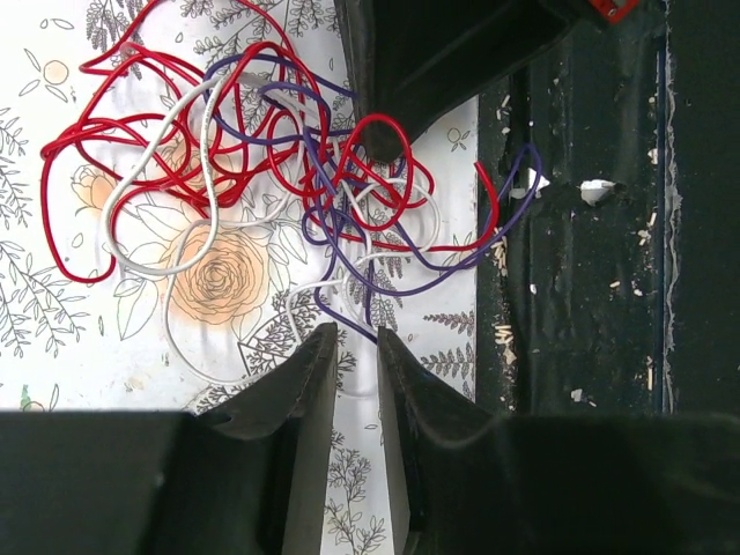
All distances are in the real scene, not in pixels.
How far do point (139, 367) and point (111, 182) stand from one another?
7.3 cm

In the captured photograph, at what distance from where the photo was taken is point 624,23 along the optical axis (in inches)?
7.75

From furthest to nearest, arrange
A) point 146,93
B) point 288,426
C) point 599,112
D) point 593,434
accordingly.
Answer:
1. point 599,112
2. point 146,93
3. point 288,426
4. point 593,434

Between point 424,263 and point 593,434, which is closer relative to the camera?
point 593,434

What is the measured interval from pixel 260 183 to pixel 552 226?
0.415 ft

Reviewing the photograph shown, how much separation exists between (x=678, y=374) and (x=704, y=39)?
14.9cm

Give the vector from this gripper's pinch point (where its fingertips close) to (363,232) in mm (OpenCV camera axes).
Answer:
(2, -38, 35)

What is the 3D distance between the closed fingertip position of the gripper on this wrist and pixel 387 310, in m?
0.04

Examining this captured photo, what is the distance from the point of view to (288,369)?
0.336 ft

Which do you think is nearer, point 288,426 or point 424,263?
point 288,426

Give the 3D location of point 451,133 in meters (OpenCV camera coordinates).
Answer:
(0.038, -0.062, 0.189)

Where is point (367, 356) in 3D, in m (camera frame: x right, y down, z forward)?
(0.003, 0.031, 0.188)

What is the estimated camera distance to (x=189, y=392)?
0.595 ft

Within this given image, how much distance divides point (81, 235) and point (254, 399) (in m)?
0.13

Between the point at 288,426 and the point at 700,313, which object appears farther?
the point at 700,313

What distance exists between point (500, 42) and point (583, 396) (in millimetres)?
152

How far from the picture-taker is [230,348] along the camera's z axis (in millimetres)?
182

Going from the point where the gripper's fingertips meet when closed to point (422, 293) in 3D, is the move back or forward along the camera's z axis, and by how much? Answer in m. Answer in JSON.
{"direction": "forward", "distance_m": 0.040}

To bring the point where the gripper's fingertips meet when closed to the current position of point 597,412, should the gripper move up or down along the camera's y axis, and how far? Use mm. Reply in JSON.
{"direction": "down", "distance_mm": 41}

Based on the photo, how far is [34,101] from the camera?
0.564ft

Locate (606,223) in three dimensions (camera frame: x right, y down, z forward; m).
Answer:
(0.109, -0.026, 0.200)

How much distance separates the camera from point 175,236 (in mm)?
179

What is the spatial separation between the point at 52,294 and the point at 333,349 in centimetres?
12.3

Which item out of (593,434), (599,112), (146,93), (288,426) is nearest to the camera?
(593,434)

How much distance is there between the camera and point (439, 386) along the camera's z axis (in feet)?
0.31

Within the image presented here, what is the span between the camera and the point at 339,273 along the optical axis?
7.31 inches

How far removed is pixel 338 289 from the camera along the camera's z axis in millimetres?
186
